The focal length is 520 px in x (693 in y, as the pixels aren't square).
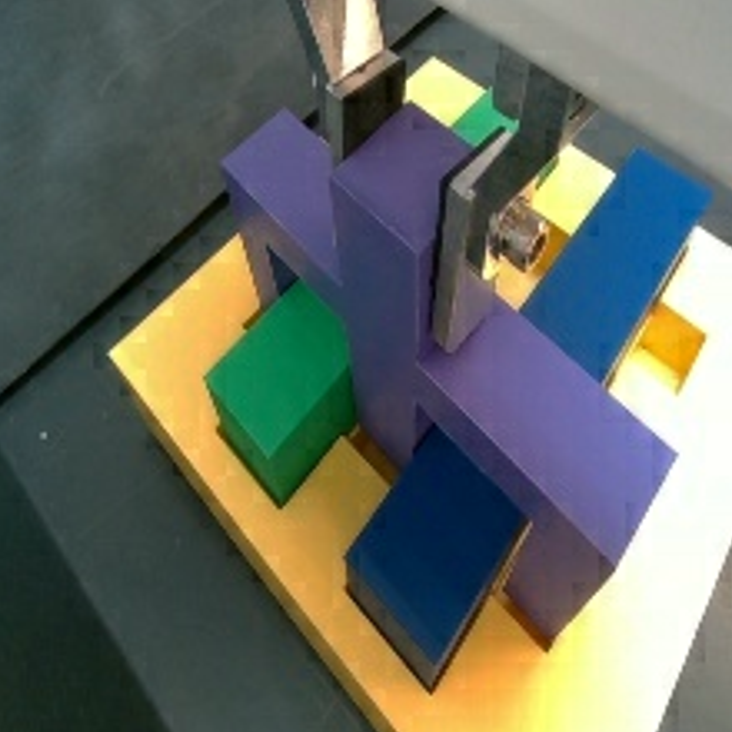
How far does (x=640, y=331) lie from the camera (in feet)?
0.759

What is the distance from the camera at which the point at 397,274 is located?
0.129m

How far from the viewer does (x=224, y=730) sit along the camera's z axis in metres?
0.213

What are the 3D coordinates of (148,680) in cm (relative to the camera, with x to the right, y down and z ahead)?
(-9.3, 10.1, 22.2)

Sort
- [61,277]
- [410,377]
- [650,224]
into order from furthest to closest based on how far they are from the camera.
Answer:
[61,277] → [650,224] → [410,377]

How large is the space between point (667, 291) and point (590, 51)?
209 millimetres

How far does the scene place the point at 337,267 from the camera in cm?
16.4

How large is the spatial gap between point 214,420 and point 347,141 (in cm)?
11.7

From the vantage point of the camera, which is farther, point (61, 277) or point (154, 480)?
point (61, 277)

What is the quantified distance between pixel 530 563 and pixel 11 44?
32.2 cm

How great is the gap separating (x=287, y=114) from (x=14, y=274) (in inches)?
7.41

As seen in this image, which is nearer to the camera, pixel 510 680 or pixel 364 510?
pixel 510 680

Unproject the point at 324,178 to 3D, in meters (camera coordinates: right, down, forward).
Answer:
(-0.014, -0.049, 0.181)

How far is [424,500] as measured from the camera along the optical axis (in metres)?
0.167

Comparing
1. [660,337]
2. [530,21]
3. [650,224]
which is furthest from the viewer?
[660,337]

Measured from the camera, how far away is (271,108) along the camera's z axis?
360mm

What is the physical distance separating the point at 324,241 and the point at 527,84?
0.281 feet

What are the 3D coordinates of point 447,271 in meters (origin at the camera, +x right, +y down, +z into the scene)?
(0.019, -0.017, 0.121)

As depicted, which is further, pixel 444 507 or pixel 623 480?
pixel 444 507

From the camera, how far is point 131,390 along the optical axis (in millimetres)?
233

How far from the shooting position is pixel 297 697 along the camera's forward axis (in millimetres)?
217

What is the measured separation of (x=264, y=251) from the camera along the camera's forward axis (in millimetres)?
198

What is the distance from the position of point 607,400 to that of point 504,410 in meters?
0.028
